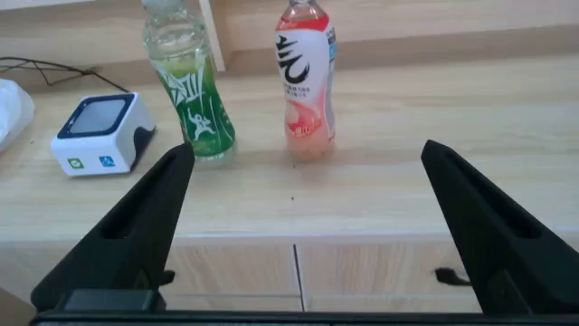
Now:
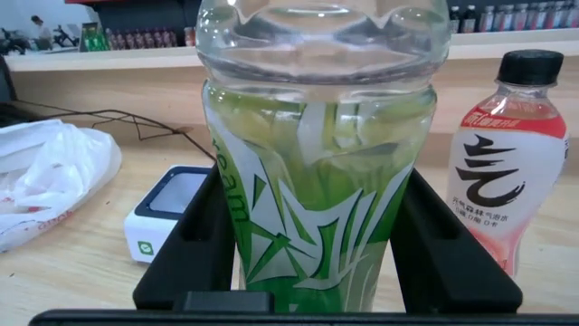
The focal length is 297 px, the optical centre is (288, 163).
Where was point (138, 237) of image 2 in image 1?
[67, 155]
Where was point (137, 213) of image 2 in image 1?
[59, 137]
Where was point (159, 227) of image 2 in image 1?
[83, 144]
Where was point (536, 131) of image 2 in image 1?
[307, 28]
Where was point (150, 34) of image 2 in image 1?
out of view
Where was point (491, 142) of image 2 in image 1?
[285, 39]
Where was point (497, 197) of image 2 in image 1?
[298, 76]
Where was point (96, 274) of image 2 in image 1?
[39, 192]
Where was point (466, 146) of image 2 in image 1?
[276, 44]
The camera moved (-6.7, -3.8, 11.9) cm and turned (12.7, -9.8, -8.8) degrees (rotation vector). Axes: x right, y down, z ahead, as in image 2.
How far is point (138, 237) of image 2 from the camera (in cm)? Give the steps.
Same point in image 1: (67, 155)
Lens distortion: small
Without the rotation = (67, 155) rotated by (-12.7, 9.8, 8.8) degrees = (135, 192)
Shift in y = 192 - 237 = -45 px
Pixels from centre = 192 - 163 = 29 px
Depth = (focal length * move down - pixels from centre * move ahead) / shift = (297 * (-3.8) - 29 * 11.9) / (-45) = (-1128.6 - 345.1) / (-45) = -1473.7 / (-45) = 32.7 cm
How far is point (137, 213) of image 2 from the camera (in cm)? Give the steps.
Same point in image 1: (59, 137)
Lens distortion: small
Without the rotation = (59, 137) rotated by (-12.7, 9.8, 8.8) degrees = (133, 175)
Shift in y = 175 - 213 = -38 px
Pixels from centre = 175 - 163 = 12 px
Depth = (focal length * move down - pixels from centre * move ahead) / shift = (297 * (-3.8) - 12 * 11.9) / (-38) = (-1128.6 - 142.8) / (-38) = -1271.4 / (-38) = 33.5 cm
